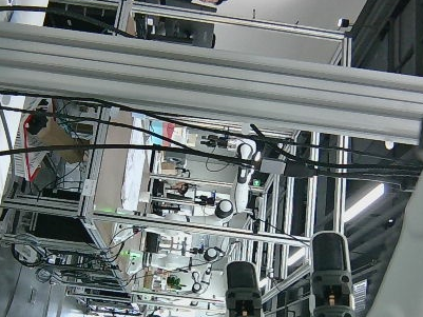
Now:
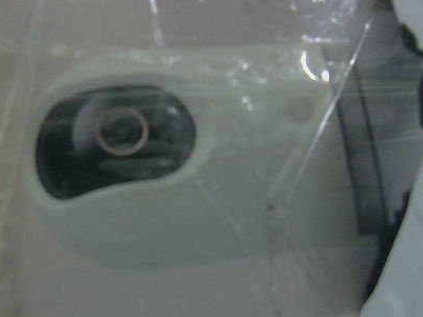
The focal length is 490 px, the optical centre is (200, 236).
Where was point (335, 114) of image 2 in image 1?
out of view
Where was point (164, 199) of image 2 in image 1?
out of view
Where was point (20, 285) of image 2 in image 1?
out of view
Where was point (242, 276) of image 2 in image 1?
out of view
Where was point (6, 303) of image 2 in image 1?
out of view
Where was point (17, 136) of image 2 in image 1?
out of view
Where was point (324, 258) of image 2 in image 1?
out of view
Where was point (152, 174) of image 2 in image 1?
out of view
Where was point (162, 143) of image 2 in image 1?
out of view
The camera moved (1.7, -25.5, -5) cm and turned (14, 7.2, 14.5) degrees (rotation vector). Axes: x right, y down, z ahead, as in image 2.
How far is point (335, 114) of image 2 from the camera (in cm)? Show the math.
In image 1: out of view, so can't triangulate
Estimated depth ≈ 17.6 cm
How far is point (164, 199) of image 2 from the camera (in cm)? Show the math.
In image 1: out of view, so can't triangulate
Estimated depth ≈ 16.1 cm
